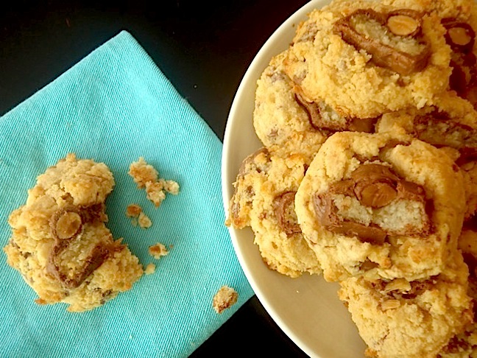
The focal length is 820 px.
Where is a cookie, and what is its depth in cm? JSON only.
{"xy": [380, 207], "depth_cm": 32.1}
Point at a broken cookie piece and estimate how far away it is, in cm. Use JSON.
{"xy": [70, 238], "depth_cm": 39.5}
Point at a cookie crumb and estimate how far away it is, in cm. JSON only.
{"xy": [152, 182], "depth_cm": 41.5}
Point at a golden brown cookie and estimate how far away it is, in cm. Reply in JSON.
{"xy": [276, 211], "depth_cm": 35.6}
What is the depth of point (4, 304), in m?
0.413
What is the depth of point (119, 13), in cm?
45.5
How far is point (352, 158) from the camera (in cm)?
33.0
